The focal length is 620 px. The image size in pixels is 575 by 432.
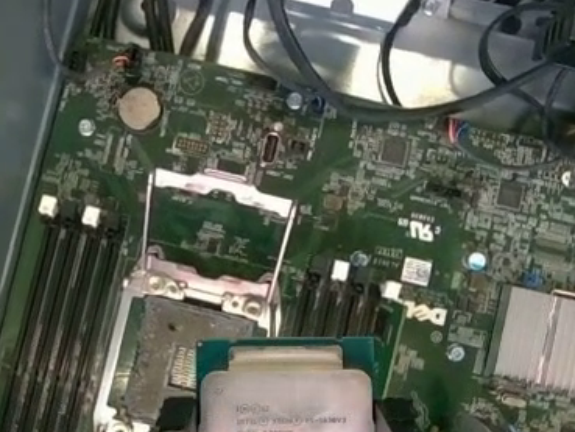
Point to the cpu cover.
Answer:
(225,191)

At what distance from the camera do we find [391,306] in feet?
0.920

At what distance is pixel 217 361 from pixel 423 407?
168 millimetres

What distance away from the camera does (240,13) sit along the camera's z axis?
30.9 cm

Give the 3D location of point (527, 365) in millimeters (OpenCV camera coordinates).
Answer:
(108, 67, 289)

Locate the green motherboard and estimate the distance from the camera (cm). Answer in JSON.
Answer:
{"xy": [443, 191], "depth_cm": 29.5}

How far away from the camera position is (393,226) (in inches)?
11.69

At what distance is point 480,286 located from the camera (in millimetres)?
296

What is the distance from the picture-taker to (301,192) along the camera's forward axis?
0.295m

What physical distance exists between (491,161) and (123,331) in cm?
19.1

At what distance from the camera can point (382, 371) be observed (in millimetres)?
293

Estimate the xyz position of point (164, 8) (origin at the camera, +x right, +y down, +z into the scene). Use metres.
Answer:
(-0.062, -0.104, 0.302)

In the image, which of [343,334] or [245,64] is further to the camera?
[245,64]

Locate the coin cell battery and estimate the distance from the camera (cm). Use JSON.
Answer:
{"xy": [134, 106], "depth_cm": 28.6}

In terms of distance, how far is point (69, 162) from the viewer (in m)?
0.290

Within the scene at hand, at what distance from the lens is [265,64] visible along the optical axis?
30.5cm

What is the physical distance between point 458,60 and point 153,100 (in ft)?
0.504

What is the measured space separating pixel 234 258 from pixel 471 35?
0.537 ft

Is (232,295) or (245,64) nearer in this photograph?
(232,295)

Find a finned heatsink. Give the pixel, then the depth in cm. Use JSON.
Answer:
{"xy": [547, 339], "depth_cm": 29.0}
